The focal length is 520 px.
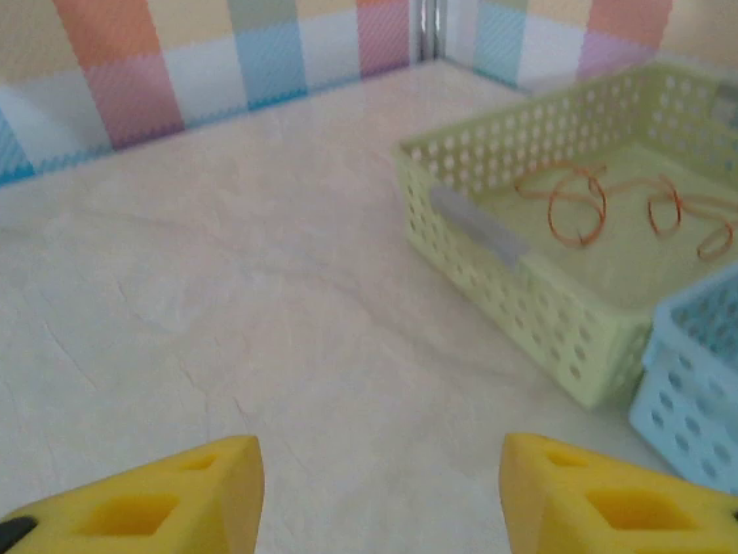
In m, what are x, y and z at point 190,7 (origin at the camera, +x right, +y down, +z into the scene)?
(-0.200, -0.303, 0.570)

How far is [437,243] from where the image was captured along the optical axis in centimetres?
36.1

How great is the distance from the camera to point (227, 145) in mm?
554

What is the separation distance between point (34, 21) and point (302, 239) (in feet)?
1.194

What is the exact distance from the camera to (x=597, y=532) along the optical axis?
2.34 inches

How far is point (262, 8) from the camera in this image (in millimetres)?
612

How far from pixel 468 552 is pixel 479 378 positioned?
0.324ft

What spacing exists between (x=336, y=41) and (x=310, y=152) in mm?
248

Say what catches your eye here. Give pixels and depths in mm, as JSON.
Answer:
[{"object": "green basket", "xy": [484, 246], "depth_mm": 286}]

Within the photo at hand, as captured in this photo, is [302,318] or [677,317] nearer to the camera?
[677,317]

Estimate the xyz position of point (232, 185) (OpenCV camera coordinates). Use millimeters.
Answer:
(-129, -87, 488)

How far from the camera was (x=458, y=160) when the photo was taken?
1.295 feet

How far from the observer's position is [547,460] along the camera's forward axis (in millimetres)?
78

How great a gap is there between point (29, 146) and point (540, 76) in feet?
1.948

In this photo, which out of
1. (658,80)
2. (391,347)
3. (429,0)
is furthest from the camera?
(429,0)

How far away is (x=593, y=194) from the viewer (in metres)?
0.438

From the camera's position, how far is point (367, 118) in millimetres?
585
